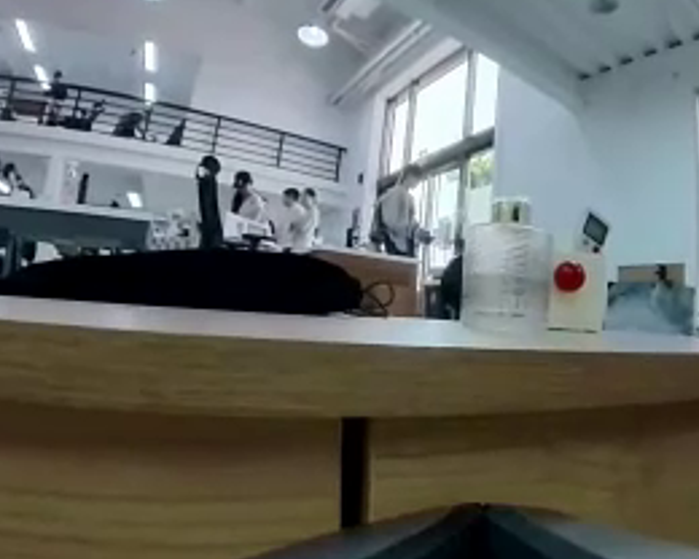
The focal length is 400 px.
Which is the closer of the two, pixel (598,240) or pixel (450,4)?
pixel (598,240)
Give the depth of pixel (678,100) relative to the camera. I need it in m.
2.60 metres
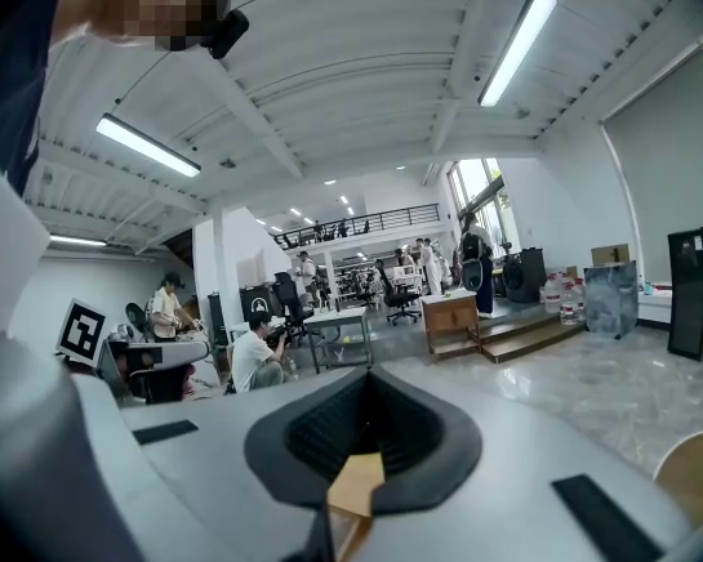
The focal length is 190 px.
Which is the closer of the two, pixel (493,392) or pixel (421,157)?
pixel (493,392)
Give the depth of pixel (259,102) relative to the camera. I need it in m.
1.35 metres
